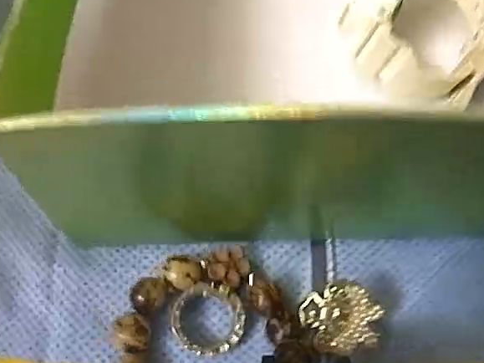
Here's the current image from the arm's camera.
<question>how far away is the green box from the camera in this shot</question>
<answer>11.5 cm</answer>
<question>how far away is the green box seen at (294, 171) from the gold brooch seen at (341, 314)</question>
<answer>4.9 cm</answer>
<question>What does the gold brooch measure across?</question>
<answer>2.1 cm</answer>
